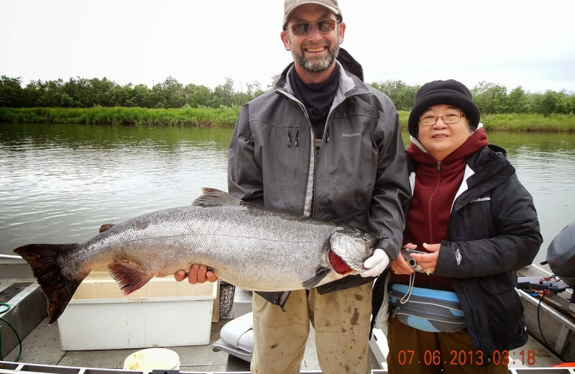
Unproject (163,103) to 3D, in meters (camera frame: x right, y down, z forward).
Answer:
(-17.89, -11.98, 57.78)

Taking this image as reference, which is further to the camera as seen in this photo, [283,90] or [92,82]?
[92,82]

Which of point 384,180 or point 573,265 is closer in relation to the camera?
point 384,180

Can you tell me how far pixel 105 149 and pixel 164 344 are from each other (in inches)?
928

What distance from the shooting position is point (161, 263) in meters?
2.50

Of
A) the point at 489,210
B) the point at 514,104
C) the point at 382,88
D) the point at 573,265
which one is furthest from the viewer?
the point at 382,88

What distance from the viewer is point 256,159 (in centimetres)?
255

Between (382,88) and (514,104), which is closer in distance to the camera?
(514,104)

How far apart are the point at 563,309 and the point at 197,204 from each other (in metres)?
3.63

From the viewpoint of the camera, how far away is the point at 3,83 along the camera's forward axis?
53.8m

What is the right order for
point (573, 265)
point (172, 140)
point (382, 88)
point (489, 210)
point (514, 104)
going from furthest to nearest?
point (382, 88)
point (514, 104)
point (172, 140)
point (573, 265)
point (489, 210)

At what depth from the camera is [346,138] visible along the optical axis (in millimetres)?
2373

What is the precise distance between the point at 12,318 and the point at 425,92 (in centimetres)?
449

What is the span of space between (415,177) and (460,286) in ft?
2.31

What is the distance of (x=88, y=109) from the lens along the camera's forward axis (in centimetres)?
4841

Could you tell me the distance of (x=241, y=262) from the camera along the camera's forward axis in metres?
2.42

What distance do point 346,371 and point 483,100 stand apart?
5500cm

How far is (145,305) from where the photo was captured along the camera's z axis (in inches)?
161

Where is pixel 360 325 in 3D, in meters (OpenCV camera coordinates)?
(0.45, 0.86, 2.48)

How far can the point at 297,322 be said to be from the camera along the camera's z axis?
102 inches

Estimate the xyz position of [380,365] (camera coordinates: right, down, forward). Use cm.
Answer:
(81, 156, 351)

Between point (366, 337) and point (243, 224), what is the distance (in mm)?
1045

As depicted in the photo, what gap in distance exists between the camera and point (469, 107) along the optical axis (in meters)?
2.35
